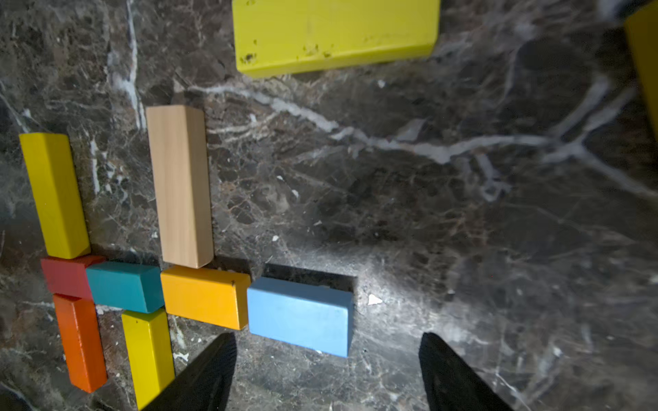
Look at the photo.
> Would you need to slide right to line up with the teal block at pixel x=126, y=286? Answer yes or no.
no
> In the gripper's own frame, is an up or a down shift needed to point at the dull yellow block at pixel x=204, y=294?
down
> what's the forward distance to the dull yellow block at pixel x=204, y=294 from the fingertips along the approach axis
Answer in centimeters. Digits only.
4.4
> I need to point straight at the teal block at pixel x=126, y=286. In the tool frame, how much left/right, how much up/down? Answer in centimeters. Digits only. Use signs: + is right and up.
(-14.5, -3.1)
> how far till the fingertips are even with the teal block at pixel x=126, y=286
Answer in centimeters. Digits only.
6.3
